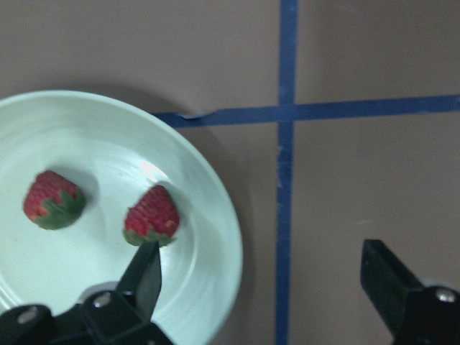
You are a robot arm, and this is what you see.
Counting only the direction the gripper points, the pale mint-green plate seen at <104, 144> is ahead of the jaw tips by 4.6 cm.
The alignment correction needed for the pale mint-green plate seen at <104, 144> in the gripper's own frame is 8.9 cm left and 4.6 cm up.
